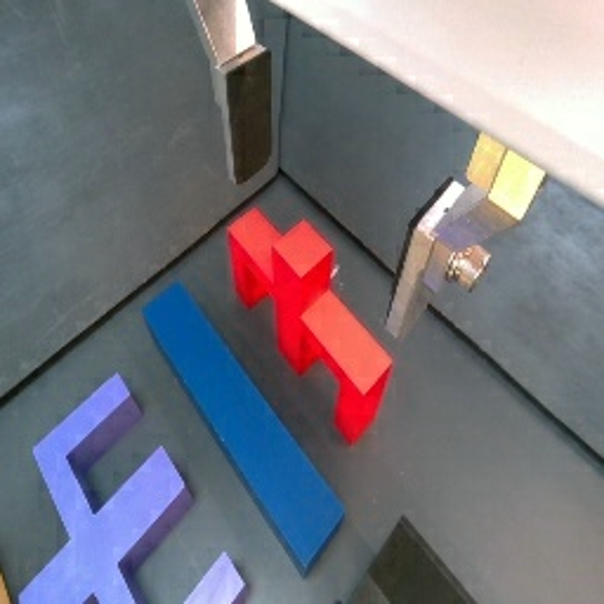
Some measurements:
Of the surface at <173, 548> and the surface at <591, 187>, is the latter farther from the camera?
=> No.
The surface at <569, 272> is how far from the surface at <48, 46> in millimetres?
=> 454
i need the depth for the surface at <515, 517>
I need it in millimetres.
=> 270
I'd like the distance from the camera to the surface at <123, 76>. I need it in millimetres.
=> 344
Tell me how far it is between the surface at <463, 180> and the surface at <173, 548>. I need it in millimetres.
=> 332
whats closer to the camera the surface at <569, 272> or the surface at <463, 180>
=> surface at <569, 272>
